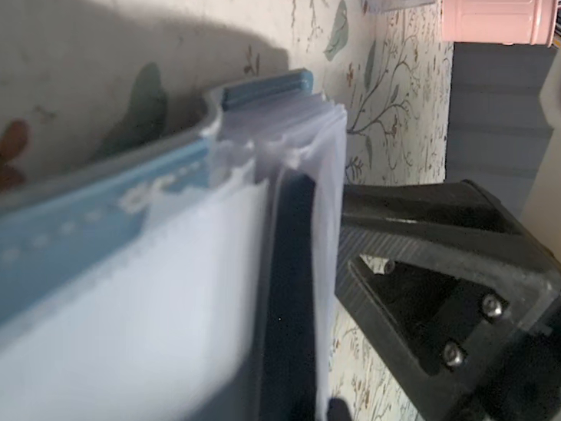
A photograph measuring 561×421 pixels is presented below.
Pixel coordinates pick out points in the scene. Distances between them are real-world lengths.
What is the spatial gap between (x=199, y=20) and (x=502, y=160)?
725mm

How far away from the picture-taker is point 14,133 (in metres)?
0.07

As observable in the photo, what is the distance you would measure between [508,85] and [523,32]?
0.23 m

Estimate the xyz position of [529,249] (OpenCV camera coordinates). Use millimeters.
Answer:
(84, 11, 171)

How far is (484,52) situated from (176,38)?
2.415ft

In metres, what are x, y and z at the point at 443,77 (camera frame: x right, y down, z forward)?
(0.207, -0.157, 0.621)

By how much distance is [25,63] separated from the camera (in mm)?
74

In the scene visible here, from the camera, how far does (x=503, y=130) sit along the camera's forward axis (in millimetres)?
739

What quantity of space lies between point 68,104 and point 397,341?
5.22 inches

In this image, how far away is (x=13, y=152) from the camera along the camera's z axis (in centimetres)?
7.5

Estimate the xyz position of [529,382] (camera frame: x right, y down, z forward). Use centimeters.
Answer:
(8.5, 5.3, 17.7)

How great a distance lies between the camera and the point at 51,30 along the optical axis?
77mm

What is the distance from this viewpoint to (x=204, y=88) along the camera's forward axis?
0.12m

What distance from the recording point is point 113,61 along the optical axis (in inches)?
3.52

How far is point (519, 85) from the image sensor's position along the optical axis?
28.46 inches

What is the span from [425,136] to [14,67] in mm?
477

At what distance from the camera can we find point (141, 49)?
96 millimetres
